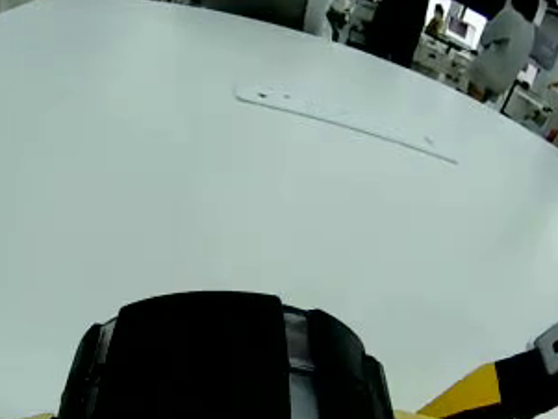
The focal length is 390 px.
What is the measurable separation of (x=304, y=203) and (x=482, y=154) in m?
0.389

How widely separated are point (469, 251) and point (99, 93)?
37.3 cm

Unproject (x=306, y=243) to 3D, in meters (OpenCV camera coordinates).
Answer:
(0.018, 0.022, 0.248)

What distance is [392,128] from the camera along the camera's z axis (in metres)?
0.475

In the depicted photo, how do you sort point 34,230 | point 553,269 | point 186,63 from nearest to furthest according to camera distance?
point 34,230, point 553,269, point 186,63

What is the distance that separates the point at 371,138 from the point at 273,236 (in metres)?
0.235

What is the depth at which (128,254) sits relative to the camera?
0.199 metres

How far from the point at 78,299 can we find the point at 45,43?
46.9cm

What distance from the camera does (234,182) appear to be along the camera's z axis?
0.283 m

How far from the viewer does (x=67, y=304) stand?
0.528 feet

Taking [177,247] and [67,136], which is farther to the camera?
[67,136]

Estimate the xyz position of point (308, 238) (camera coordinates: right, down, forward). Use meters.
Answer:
(0.019, 0.018, 0.253)

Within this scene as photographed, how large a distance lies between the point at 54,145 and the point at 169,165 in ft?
0.307

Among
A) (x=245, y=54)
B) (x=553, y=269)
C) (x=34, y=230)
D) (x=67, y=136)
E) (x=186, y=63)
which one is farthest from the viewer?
(x=245, y=54)

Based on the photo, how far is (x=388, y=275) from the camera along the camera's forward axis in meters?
0.246

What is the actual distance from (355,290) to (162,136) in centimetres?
19.6

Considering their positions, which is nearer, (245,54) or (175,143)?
(175,143)

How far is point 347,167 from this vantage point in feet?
1.159

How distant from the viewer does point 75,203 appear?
21.8 cm

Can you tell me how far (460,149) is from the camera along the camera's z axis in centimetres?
50.9

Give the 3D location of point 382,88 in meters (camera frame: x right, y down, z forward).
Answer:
(0.181, -0.210, 0.642)

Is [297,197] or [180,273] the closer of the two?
[180,273]

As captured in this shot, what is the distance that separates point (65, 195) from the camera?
0.221 meters
